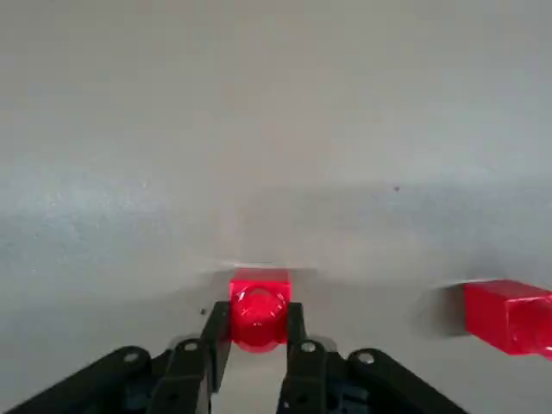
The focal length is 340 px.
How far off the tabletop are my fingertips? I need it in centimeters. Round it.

4 cm.

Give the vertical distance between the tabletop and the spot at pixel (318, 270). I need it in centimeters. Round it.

0 cm.

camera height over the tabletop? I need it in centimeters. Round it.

19 cm.

